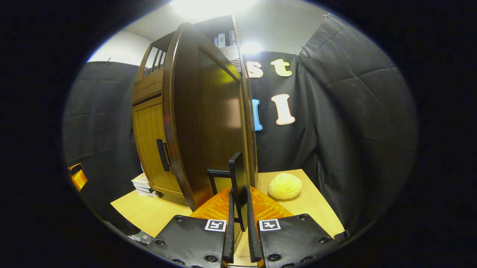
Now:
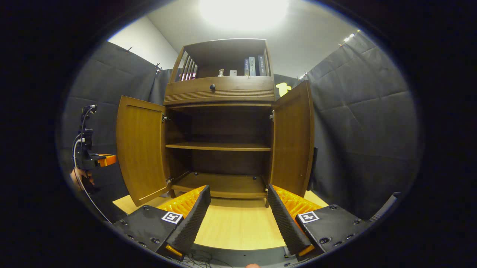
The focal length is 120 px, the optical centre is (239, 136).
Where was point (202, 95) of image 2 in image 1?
[158, 87]
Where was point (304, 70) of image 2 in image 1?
[300, 44]
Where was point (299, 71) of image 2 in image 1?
[295, 46]
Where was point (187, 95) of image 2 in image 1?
[147, 90]
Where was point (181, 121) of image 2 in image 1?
hidden
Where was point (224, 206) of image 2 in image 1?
hidden
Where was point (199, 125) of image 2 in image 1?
hidden
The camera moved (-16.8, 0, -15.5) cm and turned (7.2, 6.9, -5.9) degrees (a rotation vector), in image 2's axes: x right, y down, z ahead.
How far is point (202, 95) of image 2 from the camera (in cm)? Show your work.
In image 1: (158, 87)
Lens distortion: too large to triangulate
Estimated depth ~ 49.4 cm
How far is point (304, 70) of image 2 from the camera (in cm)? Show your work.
In image 1: (300, 44)
Lens distortion: too large to triangulate
Estimated depth ~ 125.3 cm
